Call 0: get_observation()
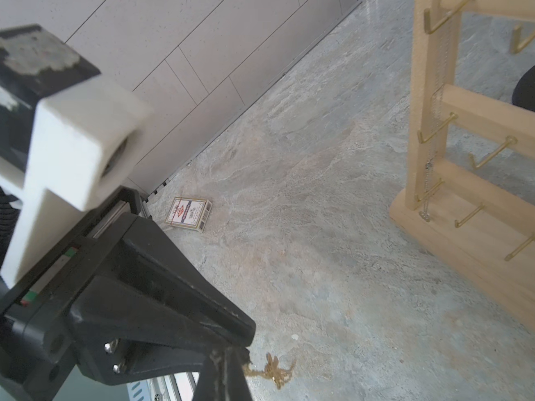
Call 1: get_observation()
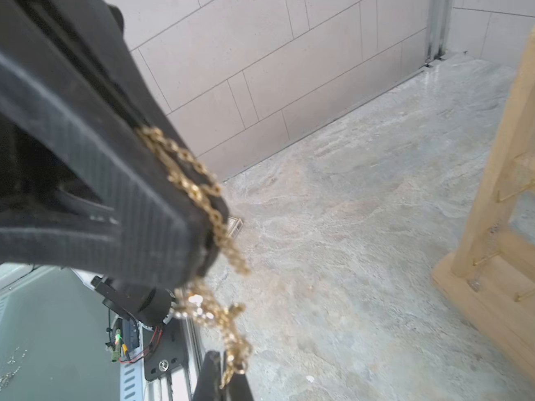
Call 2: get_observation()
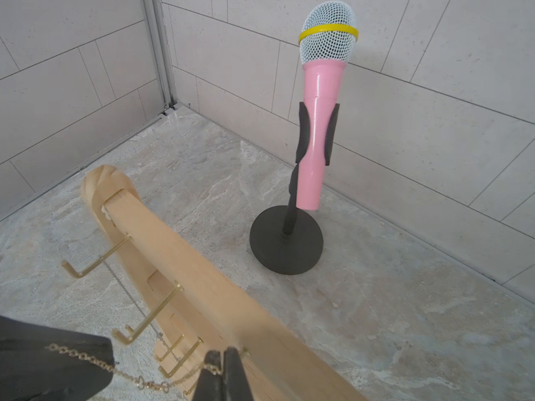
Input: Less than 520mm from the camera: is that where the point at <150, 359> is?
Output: yep
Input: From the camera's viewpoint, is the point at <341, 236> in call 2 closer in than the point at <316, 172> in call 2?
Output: nope
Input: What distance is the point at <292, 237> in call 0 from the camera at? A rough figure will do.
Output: 452mm
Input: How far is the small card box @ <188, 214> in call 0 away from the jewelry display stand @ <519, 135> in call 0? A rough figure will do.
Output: 461mm
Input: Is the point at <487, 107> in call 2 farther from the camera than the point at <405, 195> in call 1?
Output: nope
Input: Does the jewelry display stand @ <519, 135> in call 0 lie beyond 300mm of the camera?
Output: nope
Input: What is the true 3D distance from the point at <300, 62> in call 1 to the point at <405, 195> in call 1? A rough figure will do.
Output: 359mm
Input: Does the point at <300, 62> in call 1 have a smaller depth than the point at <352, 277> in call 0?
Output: nope
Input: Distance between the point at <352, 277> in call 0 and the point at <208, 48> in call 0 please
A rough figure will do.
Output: 515mm
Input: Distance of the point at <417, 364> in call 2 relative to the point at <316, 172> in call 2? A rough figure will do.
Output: 267mm
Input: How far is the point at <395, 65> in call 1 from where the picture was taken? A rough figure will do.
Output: 752mm
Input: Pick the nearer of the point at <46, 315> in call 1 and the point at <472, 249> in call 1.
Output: the point at <472, 249> in call 1
